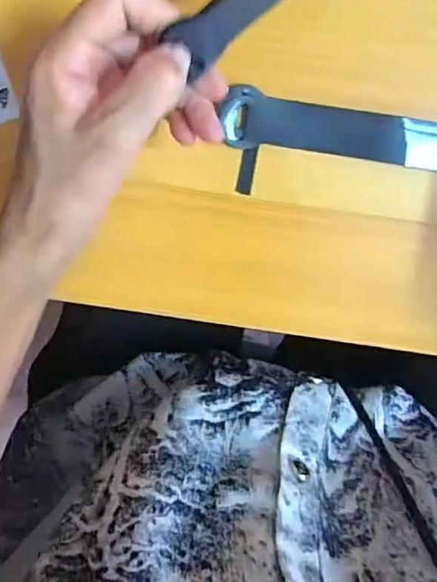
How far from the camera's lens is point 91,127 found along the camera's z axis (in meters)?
0.21

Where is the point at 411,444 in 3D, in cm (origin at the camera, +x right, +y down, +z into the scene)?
(11.6, 8.9, 35.8)

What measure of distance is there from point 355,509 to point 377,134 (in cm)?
20.1

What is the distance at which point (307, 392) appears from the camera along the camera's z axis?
1.154 ft

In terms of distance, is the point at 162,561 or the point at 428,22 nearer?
the point at 162,561

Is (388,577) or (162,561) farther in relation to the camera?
(388,577)

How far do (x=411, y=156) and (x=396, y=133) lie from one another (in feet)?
0.05

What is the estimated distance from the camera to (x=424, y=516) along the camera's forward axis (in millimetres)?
300

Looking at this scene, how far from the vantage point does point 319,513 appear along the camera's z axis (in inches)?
11.52

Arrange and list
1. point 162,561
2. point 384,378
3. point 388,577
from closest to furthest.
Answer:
point 162,561 → point 388,577 → point 384,378

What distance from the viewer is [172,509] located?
26.2cm

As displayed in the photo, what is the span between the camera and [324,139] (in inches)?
11.94

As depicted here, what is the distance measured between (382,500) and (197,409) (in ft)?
0.35

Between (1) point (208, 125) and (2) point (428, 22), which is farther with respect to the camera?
(2) point (428, 22)

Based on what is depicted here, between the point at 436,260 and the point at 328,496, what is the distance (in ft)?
0.46

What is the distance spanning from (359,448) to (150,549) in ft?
0.52

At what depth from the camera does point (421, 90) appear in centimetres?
29.4

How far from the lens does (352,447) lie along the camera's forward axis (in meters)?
0.35

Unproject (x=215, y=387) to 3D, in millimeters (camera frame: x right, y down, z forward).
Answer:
(-3, 54, 338)

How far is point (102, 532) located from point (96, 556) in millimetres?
11

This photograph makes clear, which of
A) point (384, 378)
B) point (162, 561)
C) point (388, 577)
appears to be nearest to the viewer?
point (162, 561)

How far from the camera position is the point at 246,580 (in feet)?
0.79

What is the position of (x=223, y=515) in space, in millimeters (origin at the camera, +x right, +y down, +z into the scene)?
(1, 101, 274)
